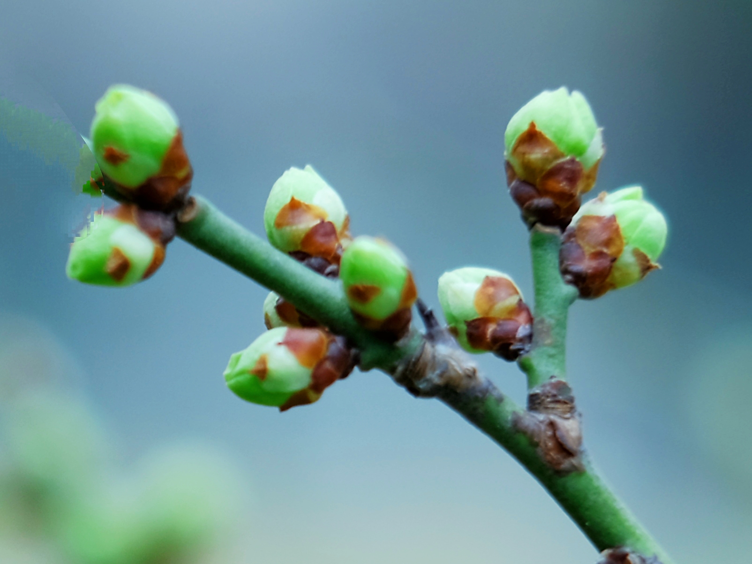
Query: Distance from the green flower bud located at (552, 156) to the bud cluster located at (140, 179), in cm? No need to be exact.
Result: Roughly 2 centimetres.
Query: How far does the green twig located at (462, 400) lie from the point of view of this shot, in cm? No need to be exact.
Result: Roughly 5 centimetres.
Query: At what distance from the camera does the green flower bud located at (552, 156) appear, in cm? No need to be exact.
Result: Roughly 5 centimetres.
